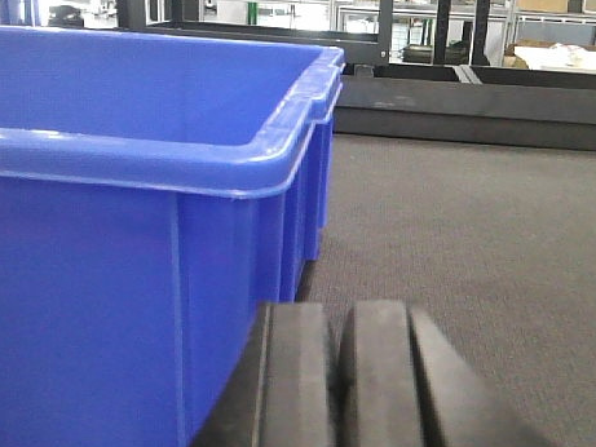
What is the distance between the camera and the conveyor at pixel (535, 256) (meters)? 0.564 m
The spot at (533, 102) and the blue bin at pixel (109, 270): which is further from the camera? the spot at (533, 102)
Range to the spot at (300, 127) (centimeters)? 28.2 cm
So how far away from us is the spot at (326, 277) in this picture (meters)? 0.516 m
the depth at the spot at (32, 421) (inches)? 12.0 in
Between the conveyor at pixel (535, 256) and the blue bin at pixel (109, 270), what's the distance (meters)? 0.417 m
